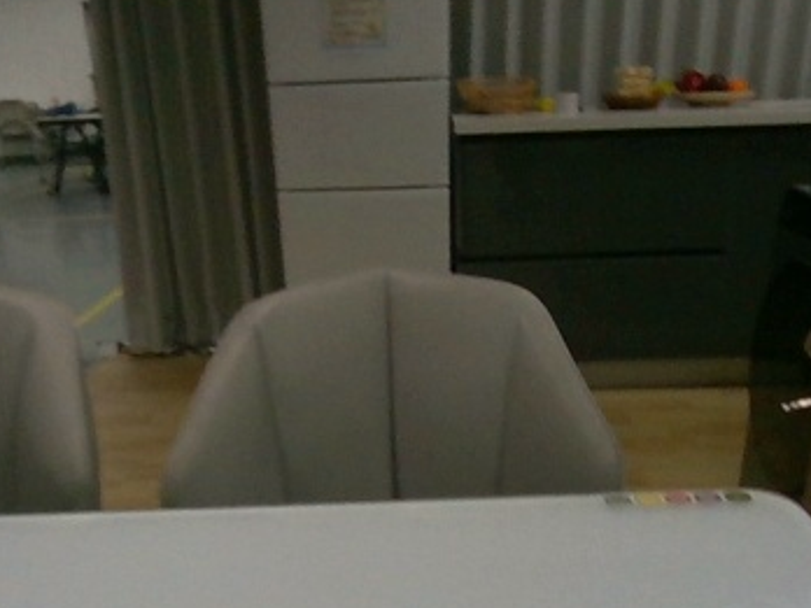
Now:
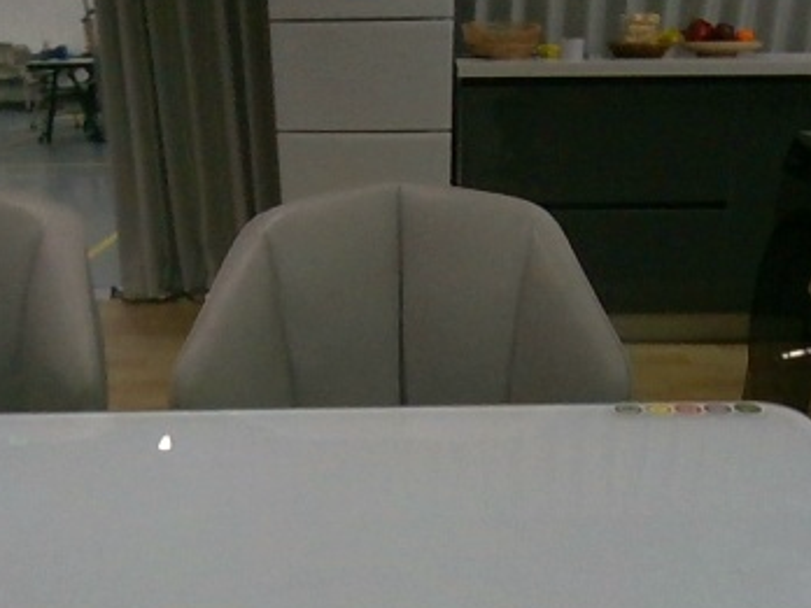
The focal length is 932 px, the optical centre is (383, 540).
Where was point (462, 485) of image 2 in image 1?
[448, 590]
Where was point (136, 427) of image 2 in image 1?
[125, 528]
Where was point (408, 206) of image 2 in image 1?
[396, 294]
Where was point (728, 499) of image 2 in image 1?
[716, 602]
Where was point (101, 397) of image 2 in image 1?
[94, 491]
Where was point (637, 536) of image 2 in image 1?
out of view
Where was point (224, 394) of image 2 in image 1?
[215, 488]
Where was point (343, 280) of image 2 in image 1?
[332, 370]
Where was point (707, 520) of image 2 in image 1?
out of view
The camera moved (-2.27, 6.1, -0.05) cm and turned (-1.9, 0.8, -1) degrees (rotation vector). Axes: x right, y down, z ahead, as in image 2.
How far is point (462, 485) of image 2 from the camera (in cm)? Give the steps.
Same point in image 1: (448, 590)
Lens distortion: small
With the camera's turn undone = (448, 590) rotated by (1.9, -0.8, 1) degrees = (434, 560)
Parallax in y = 560 - 485 = 75 px
Pixels from centre = 560 - 540 = 20 px
Depth = (focal length * move down - pixels from centre * move ahead) / parallax = (932 * 6.1 - 20 * (-0.05)) / 75 = (5685.2 - (-1)) / 75 = 5686.2 / 75 = 75.8 cm
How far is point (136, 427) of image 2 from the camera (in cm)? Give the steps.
Same point in image 1: (125, 528)
Lens distortion: small
With the camera's turn undone = (125, 528) rotated by (1.9, -0.8, 1) degrees = (111, 492)
Parallax in y = 492 - 427 = 65 px
Pixels from centre = 492 - 540 = -48 px
Depth = (focal length * move down - pixels from centre * move ahead) / parallax = (932 * 6.1 - (-48) * (-0.05)) / 65 = (5685.2 - 2.4) / 65 = 5682.8 / 65 = 87.4 cm
